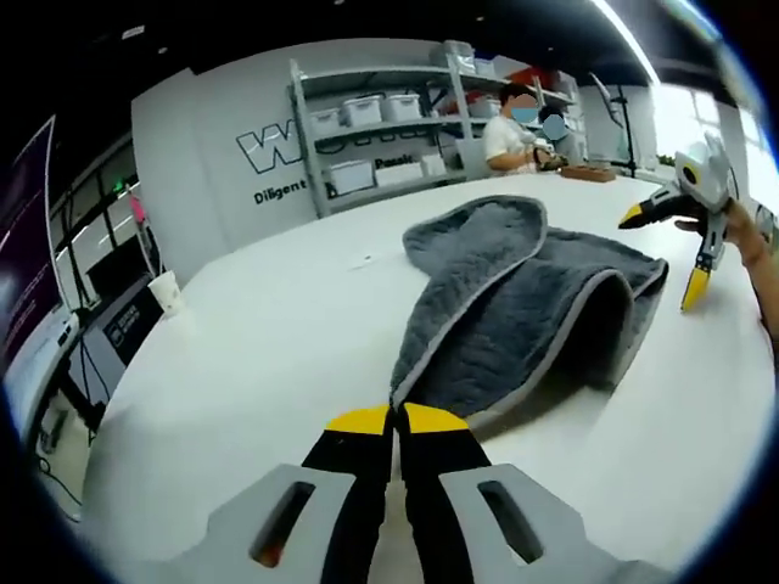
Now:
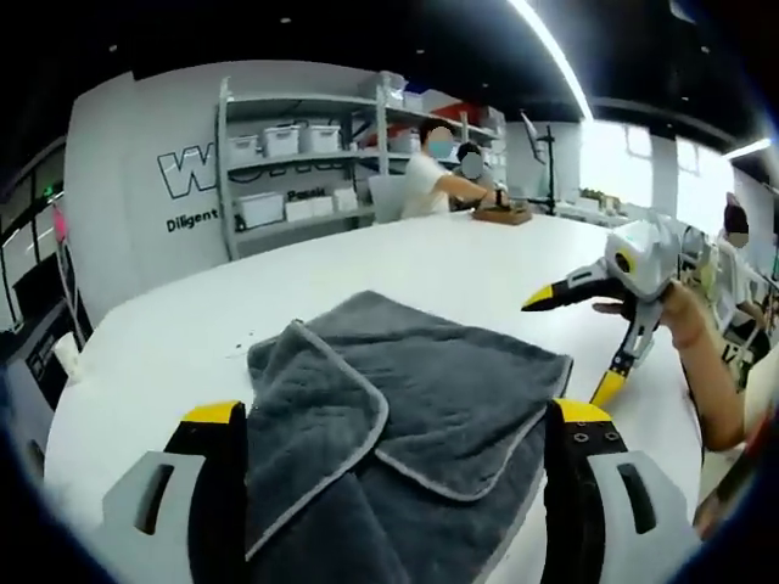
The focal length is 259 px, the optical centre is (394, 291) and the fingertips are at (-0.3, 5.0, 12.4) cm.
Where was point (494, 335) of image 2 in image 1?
[605, 239]
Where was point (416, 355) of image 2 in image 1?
[547, 248]
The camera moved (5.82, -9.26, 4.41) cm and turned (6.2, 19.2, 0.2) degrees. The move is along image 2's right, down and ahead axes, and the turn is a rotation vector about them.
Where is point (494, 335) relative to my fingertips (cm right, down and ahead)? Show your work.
Match in image 1: (605, 239)
Lens distortion: too large to triangulate
Estimated depth ≈ 31.1 cm
Right of the camera ≈ 12.9 cm
Down from the camera ≈ 5.7 cm
From the fingertips = (right, down, depth) - fingertips = (12.9, 5.7, 31.1) - (-0.3, 5.0, 12.4) = (13.2, 0.7, 18.7) cm
Is that point where the fingertips would close? no
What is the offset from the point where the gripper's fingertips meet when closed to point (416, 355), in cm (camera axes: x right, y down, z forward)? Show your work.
Match in image 1: (547, 248)
Lens distortion: too large to triangulate
Estimated depth ≈ 29.1 cm
Right of the camera ≈ 2.6 cm
Down from the camera ≈ 7.5 cm
From the fingertips = (right, down, depth) - fingertips = (2.6, 7.5, 29.1) - (-0.3, 5.0, 12.4) = (2.9, 2.5, 16.7) cm
Is that point where the fingertips would close? no
